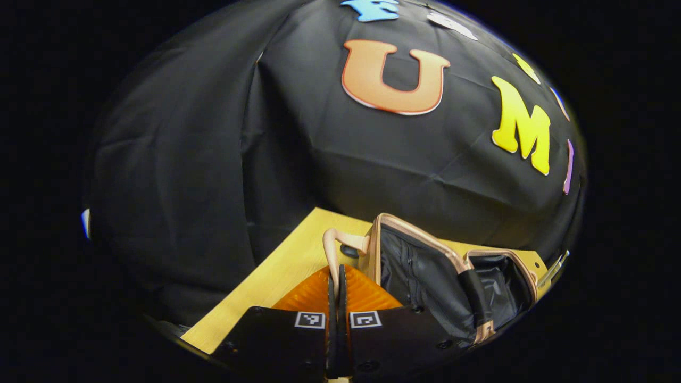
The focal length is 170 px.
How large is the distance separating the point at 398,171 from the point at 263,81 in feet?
1.439

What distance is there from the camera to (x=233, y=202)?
37.8cm

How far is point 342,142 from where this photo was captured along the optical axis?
1.204ft

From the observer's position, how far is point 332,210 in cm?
45.5

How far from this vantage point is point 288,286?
194 millimetres

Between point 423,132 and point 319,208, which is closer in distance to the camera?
point 423,132

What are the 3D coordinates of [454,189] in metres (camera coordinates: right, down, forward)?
(0.283, -0.010, 0.349)

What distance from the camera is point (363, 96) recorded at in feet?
1.067

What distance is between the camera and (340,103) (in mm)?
335

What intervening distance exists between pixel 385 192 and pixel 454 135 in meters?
0.238

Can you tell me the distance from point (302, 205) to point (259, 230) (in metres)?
0.186

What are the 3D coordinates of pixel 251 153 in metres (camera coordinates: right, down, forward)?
(-0.234, -0.118, 0.391)

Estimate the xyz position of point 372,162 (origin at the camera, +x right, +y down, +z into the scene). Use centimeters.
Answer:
(7.3, -7.9, 37.2)

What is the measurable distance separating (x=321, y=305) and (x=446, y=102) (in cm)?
46.0

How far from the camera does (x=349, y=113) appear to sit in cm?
34.0

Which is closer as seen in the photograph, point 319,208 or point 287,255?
point 287,255

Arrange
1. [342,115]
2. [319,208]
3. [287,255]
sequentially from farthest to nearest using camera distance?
[319,208] → [342,115] → [287,255]

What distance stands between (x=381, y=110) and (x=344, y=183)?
0.711 ft

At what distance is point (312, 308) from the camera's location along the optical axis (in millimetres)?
70

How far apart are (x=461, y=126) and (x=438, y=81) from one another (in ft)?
0.461

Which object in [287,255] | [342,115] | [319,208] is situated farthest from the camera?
[319,208]

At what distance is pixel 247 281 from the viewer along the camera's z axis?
177 mm
